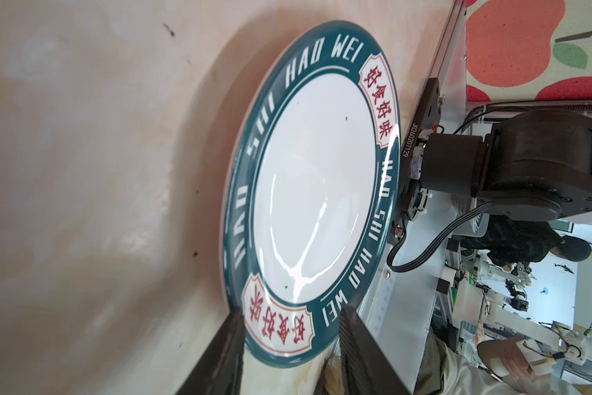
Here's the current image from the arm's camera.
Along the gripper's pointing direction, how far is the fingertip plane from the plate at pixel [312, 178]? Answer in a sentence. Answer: The gripper's remaining advance to be level with the plate is 6.3 cm.
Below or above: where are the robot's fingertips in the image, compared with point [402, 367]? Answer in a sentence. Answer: The robot's fingertips appear above point [402, 367] in the image.
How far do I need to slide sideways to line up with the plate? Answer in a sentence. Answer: Laterally, the plate lies away from the gripper tips by 1.2 cm to the right.
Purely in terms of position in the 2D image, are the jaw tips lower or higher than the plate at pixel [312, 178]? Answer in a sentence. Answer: In the 2D image, the jaw tips appear lower than the plate at pixel [312, 178].
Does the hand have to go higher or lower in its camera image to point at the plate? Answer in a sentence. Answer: Per the wrist feed, pointing the jaws at the plate needs a move up.
